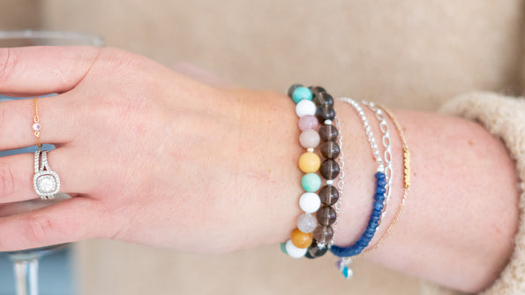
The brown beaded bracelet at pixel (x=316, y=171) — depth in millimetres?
346
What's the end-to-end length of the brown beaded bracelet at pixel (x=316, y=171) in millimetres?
64
